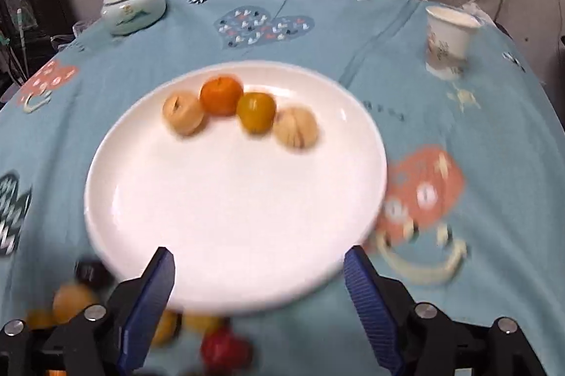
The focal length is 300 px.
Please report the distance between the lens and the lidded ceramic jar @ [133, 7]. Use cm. 47.2
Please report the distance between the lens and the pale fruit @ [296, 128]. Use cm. 25.3
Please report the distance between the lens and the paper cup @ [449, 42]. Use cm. 28.5
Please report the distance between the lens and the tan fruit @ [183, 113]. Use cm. 28.0
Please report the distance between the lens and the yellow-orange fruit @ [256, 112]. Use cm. 26.8
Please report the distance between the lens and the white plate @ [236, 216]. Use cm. 23.7
